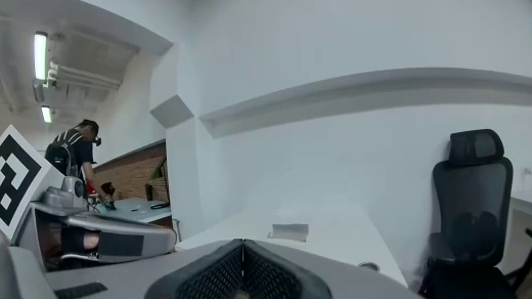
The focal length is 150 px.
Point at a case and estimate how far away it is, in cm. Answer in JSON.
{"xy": [289, 231], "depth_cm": 61.3}
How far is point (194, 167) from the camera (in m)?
1.08
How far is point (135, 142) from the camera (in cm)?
171.0
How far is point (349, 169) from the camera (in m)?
0.78
